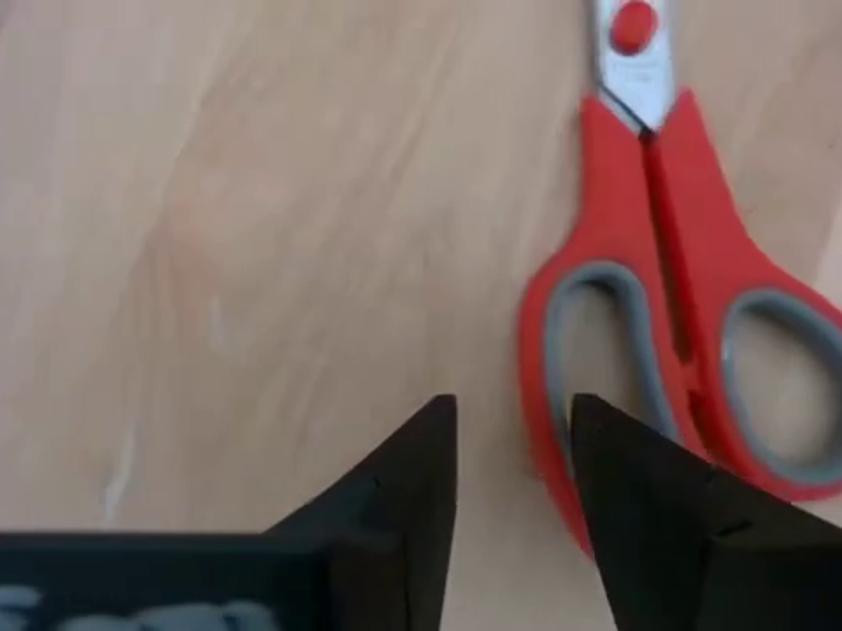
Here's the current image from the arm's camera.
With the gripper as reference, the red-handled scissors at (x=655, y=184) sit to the right.
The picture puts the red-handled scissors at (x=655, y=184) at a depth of 12.0 cm.
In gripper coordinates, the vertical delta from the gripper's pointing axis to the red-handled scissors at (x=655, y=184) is 4.0 cm up.
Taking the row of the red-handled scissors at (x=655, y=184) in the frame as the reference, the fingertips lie below it.
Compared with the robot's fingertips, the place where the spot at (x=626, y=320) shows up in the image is higher.
